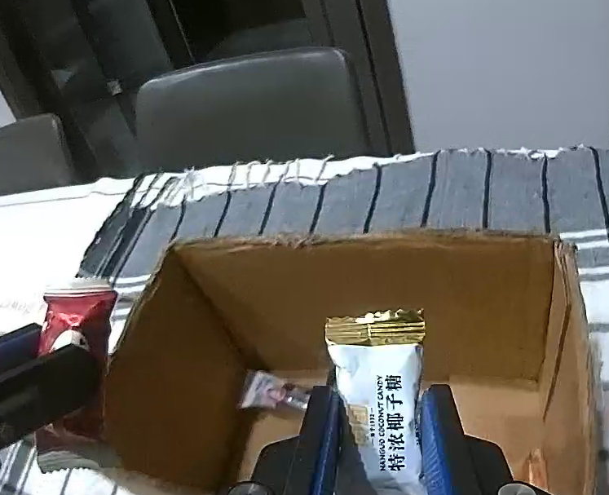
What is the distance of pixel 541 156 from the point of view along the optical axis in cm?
49.9

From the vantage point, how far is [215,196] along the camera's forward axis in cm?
62.2

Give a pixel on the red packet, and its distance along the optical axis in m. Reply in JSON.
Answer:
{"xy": [79, 316], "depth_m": 0.149}

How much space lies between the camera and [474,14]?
1.106m

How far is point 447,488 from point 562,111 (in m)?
1.396

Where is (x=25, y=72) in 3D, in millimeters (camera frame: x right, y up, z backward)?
(-1195, 726, -1793)

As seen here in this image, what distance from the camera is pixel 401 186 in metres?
0.530

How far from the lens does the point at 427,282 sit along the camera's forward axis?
269 mm

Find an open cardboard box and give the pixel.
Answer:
(568,324)

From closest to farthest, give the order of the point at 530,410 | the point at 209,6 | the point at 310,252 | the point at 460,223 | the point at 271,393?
the point at 310,252 < the point at 530,410 < the point at 271,393 < the point at 460,223 < the point at 209,6

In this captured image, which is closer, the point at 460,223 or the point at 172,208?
the point at 460,223

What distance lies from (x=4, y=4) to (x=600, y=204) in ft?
6.875

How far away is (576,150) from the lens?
481mm

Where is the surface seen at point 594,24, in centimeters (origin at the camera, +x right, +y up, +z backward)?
(69.9, 56.9, -101.1)

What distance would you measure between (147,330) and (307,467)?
0.216 meters

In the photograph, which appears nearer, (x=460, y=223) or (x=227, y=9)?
(x=460, y=223)

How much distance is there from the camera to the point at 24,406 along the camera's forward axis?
115mm

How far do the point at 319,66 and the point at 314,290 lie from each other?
0.404m

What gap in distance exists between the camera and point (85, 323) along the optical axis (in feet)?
0.487
